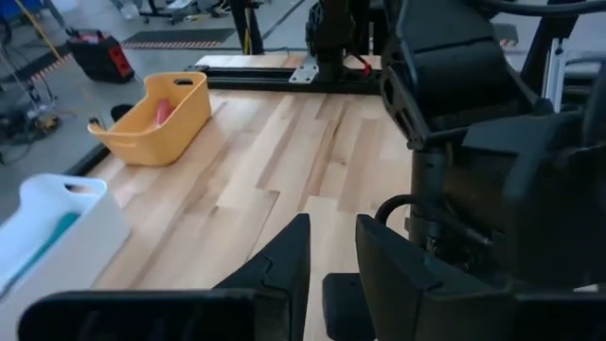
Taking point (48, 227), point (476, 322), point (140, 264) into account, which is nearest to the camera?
point (476, 322)

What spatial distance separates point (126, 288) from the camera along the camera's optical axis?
36.7 centimetres

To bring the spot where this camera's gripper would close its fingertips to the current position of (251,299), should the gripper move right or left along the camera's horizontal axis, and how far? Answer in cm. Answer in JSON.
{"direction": "left", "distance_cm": 1.6}

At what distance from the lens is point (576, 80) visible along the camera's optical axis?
52.8 cm

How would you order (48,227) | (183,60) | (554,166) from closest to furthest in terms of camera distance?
(554,166), (48,227), (183,60)

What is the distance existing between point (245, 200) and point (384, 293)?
1.272 feet

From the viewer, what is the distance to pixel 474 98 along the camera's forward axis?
192 millimetres

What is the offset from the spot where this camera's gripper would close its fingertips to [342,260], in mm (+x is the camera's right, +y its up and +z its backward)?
(33, -84, -250)

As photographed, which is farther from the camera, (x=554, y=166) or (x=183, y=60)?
(x=183, y=60)

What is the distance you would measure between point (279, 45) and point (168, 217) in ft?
9.401

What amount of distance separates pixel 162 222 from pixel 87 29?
3316 millimetres

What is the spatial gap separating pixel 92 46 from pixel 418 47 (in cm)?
331.7

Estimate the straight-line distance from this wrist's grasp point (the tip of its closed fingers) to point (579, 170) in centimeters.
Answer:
10.4

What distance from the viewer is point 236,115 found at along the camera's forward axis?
62.2 cm

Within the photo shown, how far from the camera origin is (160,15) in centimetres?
410.8

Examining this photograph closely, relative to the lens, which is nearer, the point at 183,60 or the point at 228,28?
the point at 183,60

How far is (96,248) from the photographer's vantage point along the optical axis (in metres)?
0.373

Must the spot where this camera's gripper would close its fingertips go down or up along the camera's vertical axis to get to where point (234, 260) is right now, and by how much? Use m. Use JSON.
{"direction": "down", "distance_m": 0.089}

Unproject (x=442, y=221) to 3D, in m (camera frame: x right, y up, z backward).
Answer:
(0.087, -0.030, -0.195)

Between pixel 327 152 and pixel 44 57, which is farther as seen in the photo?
pixel 44 57

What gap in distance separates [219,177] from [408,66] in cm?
37.1

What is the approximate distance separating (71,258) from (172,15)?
14.860ft

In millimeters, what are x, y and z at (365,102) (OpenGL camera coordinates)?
(118, 138, -599)

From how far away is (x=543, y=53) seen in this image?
18.79 inches

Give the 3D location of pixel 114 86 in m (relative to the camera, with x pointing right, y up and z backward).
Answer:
(-1.794, 0.811, -2.846)

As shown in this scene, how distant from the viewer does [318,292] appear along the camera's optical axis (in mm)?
336

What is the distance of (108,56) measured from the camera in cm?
269.0
